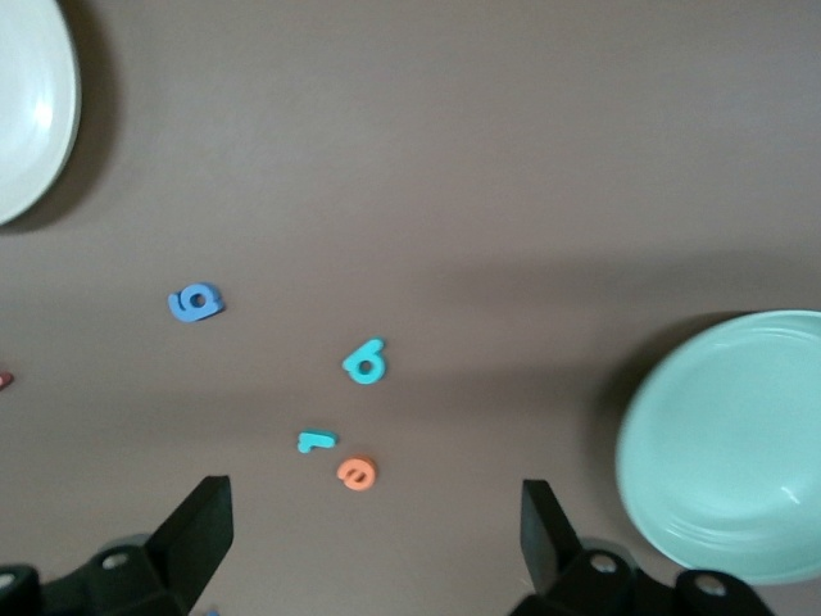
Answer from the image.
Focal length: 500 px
(1) Estimate the distance between the fingertips and the blue plate at <720, 452>.
Solution: about 297 mm
